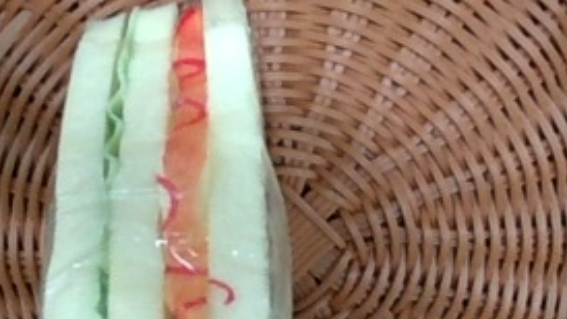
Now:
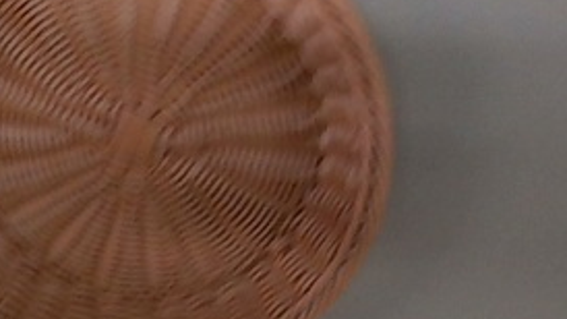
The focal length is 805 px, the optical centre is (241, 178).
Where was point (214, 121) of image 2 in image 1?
[423, 260]
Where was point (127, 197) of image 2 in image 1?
out of view
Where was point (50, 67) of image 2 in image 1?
hidden
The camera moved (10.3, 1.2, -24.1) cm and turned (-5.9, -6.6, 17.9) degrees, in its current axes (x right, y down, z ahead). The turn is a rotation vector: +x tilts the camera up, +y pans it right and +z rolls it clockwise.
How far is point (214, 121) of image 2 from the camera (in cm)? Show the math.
Match in image 1: (423, 260)
Lens distortion: small
With the camera's turn undone = (423, 260) rotated by (5.9, 6.6, -17.9) degrees = (526, 103)
Shift in x = 526 - 214 = 312 px
Pixels from centre = 526 - 241 = 285 px
Depth = (focal length × move right - pixels from centre × move ahead) / shift = (805 × 10.3 - 285 × (-24.1)) / 312 = (8291.5 - (-6868.5)) / 312 = 15160 / 312 = 48.6 cm
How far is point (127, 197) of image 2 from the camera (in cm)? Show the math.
Match in image 1: out of view, so can't triangulate
Depth by eye ≈ 50.5 cm
